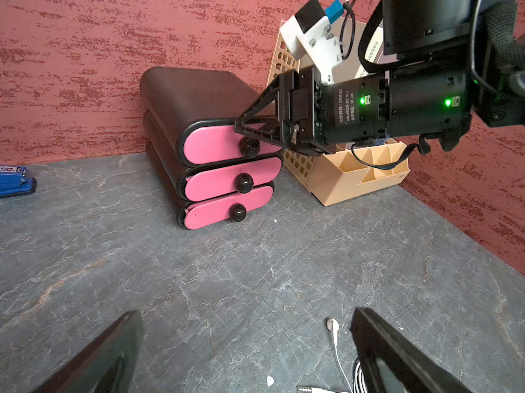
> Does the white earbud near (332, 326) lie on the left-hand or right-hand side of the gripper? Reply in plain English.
Measured against the claw, the white earbud near (332, 326) lies right.
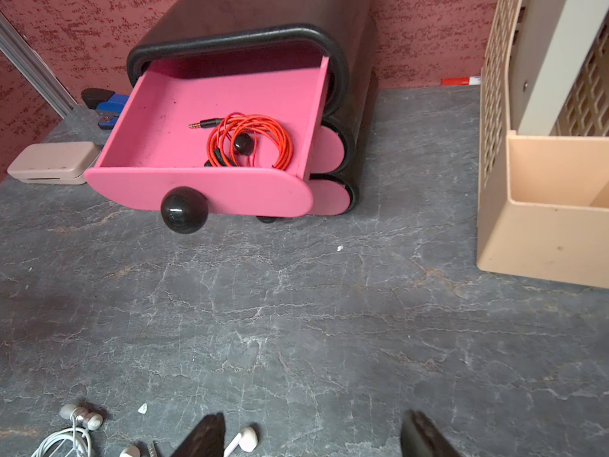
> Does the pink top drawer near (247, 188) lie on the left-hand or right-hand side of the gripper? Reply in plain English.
Measured against the claw, the pink top drawer near (247, 188) lies left.
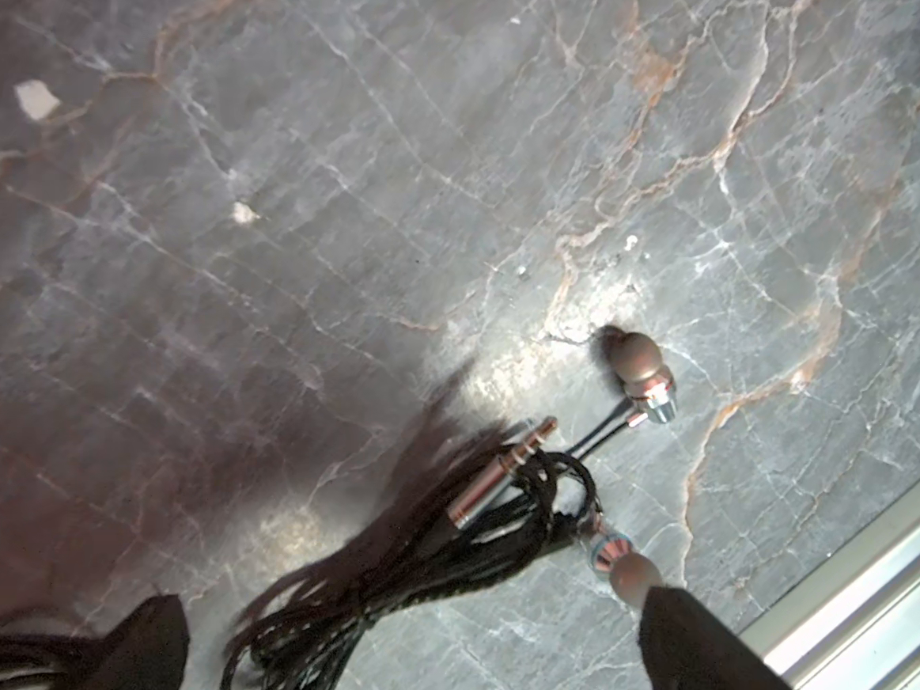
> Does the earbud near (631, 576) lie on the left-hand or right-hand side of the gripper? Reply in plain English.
Measured against the claw, the earbud near (631, 576) lies right.
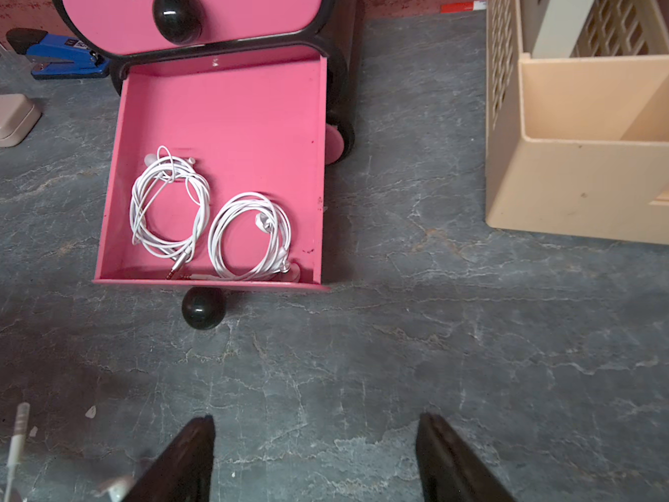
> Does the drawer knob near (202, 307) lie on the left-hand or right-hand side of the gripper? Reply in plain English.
Measured against the claw, the drawer knob near (202, 307) lies left.
